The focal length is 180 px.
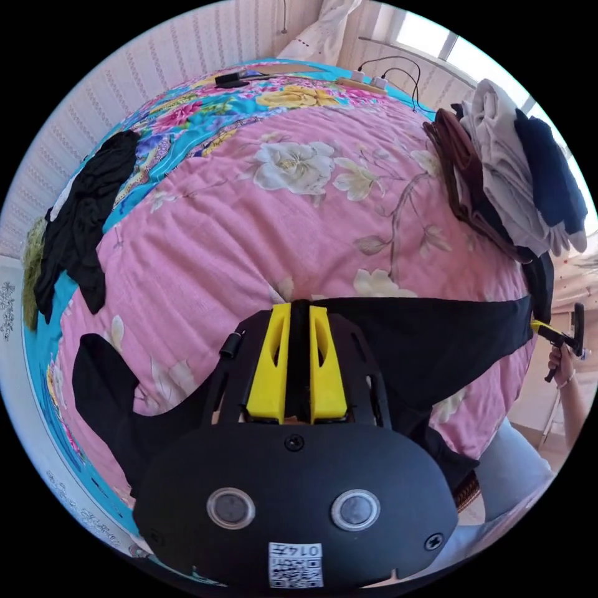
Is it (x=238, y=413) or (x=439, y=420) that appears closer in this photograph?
(x=238, y=413)

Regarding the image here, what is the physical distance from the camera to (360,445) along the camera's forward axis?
0.146 ft

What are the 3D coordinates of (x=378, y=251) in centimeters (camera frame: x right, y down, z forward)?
(9.1, -6.5, 19.1)

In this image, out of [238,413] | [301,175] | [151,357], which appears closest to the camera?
[238,413]

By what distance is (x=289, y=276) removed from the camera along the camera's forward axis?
0.591 ft

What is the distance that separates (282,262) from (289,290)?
0.03m

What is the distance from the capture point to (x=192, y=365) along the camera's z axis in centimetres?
16.4

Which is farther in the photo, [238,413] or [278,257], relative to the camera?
[278,257]

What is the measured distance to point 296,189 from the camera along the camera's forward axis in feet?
0.62

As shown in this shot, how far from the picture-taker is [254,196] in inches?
7.11

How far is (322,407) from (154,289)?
0.21m

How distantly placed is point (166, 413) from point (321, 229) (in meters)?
0.29

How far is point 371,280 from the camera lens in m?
0.19

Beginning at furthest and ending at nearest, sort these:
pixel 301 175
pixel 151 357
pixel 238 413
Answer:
pixel 301 175 > pixel 151 357 > pixel 238 413

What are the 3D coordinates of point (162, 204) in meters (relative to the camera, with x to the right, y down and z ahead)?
(-0.205, -0.150, 0.183)

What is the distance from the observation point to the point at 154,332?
0.16 metres

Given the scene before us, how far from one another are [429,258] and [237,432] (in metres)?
0.27

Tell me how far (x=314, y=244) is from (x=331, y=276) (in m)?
0.04

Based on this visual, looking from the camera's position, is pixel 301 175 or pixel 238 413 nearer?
pixel 238 413

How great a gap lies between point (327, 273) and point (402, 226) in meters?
0.13

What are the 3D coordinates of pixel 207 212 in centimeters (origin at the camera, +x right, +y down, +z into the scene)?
(-11.3, -11.1, 17.5)

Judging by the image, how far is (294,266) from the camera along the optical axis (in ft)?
0.59

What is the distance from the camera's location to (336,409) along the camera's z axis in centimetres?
6.2
